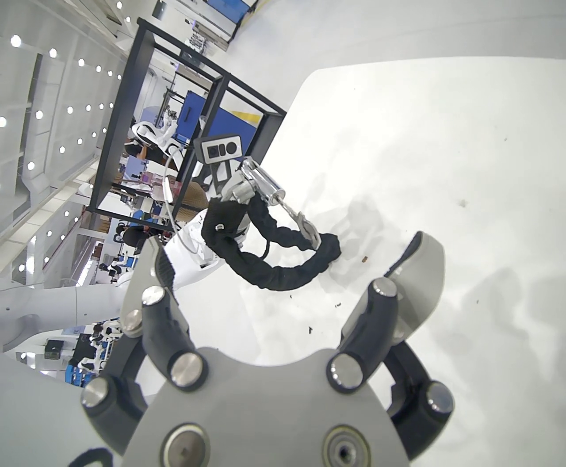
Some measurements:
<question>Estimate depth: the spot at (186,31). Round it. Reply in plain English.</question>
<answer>The depth of the spot at (186,31) is 4.6 m.</answer>
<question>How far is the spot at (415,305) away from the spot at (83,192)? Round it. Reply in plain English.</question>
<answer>The segment joining the spot at (415,305) and the spot at (83,192) has a length of 6.6 m.</answer>
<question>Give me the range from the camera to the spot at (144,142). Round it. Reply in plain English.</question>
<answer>The distance between the lens and the spot at (144,142) is 2.9 m.</answer>
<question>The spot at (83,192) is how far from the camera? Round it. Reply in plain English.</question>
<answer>From where the picture was taken, the spot at (83,192) is about 4.8 m away.</answer>
